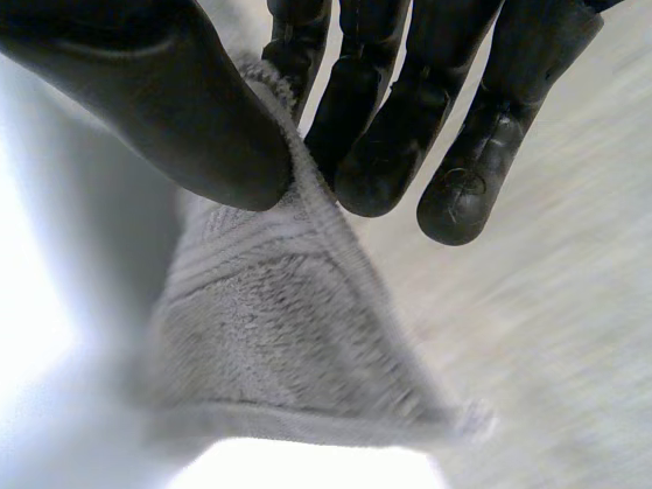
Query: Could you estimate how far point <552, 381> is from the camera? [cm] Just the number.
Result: 50.1
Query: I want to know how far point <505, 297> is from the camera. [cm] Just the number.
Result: 52.7
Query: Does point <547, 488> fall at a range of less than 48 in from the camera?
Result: yes
